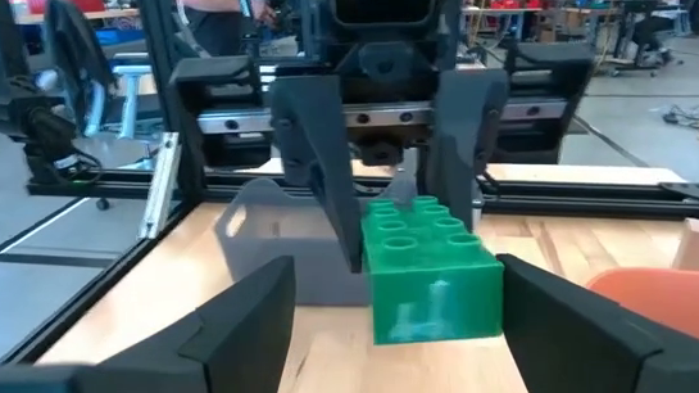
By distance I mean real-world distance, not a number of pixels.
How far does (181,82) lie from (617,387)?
0.192 m

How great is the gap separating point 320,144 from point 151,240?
44.4 cm

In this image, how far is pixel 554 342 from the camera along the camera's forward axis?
0.078 metres

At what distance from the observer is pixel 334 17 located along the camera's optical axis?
0.597 feet

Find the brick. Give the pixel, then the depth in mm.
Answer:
(430, 285), 94 mm

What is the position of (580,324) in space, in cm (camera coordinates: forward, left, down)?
(7.0, -4.0, 2.2)

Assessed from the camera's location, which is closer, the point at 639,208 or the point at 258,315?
the point at 258,315

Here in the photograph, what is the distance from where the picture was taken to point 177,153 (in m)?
0.589

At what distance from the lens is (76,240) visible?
7.049 feet

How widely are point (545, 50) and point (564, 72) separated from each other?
0.015 m

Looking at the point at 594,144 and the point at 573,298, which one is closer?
the point at 573,298

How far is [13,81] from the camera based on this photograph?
1.840 feet

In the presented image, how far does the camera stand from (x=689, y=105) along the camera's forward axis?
3.846 m

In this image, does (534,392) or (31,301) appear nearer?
(534,392)

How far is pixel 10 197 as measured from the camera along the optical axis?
8.624 feet

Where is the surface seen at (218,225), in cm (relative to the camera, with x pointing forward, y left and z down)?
(39.7, 12.4, 2.8)

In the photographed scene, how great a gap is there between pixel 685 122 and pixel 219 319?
4.556 meters

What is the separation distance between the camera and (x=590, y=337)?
6.7 cm
